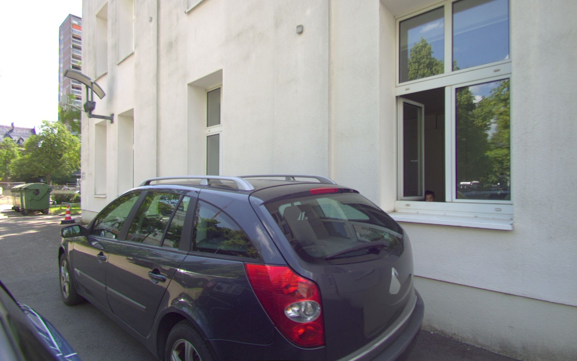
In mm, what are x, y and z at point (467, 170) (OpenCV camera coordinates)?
(1857, -88, 3030)

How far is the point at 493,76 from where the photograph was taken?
291cm

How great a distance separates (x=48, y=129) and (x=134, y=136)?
57227 millimetres

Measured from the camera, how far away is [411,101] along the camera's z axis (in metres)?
3.58

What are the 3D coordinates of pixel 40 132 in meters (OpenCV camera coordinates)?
(-42.73, -7.96, 52.50)

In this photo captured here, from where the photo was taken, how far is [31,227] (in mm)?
9620

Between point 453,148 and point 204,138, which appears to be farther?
point 204,138

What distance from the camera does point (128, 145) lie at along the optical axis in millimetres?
8580

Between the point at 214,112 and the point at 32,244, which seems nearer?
the point at 214,112

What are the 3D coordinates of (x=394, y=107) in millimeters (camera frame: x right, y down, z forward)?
(1222, -776, 3334)

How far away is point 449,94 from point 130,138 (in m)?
8.23

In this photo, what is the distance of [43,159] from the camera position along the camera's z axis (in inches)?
2106

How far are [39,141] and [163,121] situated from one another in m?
60.2

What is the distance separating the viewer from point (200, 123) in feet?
19.8

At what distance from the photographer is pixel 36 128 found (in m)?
51.5

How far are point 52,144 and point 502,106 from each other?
222 feet

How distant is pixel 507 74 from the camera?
2807 millimetres

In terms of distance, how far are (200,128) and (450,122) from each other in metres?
4.52

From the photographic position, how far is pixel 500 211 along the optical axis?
283 cm

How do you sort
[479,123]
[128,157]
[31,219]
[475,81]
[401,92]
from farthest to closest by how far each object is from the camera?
[31,219] → [128,157] → [479,123] → [401,92] → [475,81]

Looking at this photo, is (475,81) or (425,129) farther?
(425,129)

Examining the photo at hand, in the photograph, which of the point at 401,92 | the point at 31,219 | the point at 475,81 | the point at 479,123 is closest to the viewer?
the point at 475,81

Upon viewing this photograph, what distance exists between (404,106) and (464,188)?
1.11 meters
